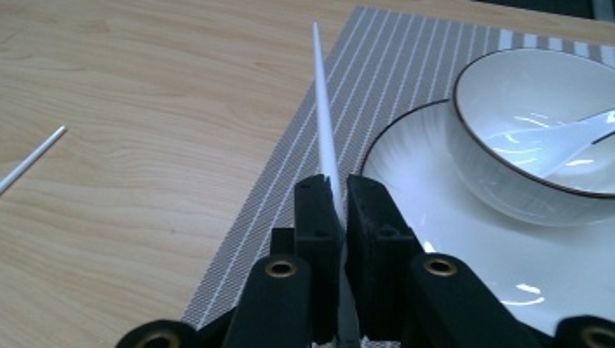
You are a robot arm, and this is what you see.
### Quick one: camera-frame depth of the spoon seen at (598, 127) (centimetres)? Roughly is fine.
That's 22cm.

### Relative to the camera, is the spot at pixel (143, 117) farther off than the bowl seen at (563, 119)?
Yes

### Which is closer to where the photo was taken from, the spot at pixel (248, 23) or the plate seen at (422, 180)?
The plate seen at (422, 180) sits closer.

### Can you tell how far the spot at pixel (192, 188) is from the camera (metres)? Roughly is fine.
Looks like 0.27m.

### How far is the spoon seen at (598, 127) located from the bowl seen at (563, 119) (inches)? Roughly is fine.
roughly 1in

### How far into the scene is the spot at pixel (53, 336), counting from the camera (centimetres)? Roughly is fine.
I'd estimate 21cm.

